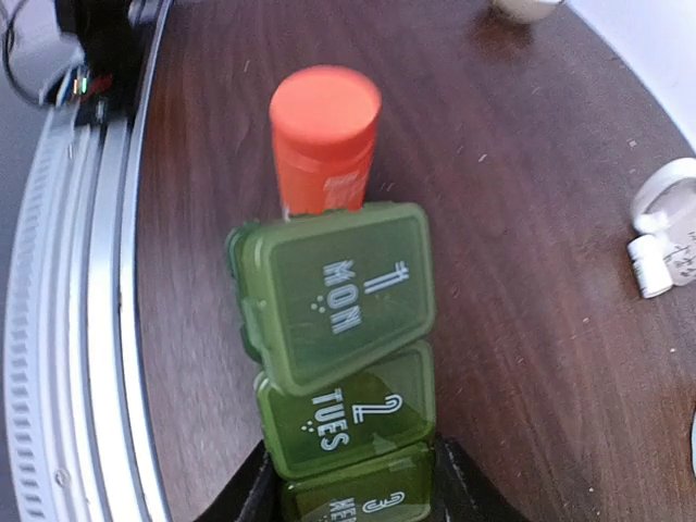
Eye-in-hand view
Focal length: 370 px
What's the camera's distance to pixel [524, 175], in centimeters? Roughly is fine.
Pixel [524, 175] sits about 30 cm away.
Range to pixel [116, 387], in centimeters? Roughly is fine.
Around 20 cm.
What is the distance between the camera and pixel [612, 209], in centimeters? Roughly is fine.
Depth: 29 cm.
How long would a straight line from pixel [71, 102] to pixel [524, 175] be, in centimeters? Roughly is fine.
About 47 cm apart.
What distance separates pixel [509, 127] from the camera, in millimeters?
322 mm from the camera.
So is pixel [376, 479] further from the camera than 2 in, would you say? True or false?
True.
